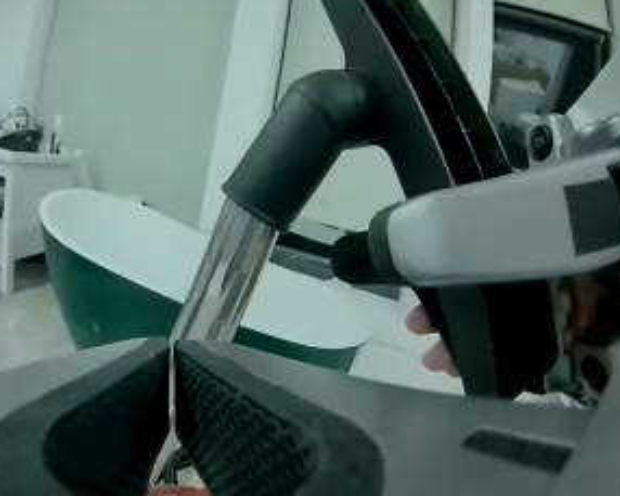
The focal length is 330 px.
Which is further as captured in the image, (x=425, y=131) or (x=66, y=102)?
(x=66, y=102)

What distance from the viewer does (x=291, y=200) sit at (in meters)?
0.15

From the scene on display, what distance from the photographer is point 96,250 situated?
1129 mm

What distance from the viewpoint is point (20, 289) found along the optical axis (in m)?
1.30

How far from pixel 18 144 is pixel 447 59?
6.016 ft

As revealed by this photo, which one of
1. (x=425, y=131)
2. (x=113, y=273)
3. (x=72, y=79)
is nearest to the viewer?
(x=425, y=131)

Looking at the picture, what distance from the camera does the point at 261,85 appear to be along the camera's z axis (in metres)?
1.34

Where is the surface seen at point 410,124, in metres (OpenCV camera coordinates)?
(0.042, -0.046, 0.131)

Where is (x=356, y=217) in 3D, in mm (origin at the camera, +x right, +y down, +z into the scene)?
(214, -135, 1586)

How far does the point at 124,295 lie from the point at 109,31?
1.71 meters

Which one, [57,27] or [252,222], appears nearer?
[252,222]

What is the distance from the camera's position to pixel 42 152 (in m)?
1.28

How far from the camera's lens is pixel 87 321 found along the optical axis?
2.866 ft

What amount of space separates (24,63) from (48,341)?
1.84m

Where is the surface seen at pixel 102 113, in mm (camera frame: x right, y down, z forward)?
(-1184, -790, 1551)

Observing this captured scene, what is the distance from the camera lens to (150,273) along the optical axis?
125.6cm

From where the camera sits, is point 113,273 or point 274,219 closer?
point 274,219

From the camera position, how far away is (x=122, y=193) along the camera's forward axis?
5.421ft

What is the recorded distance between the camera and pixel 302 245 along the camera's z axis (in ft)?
6.67

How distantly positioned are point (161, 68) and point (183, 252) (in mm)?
1048

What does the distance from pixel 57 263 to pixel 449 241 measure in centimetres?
107.1

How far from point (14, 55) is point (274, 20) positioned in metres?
1.87

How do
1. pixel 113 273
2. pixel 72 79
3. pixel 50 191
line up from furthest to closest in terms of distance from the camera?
pixel 72 79 > pixel 50 191 > pixel 113 273
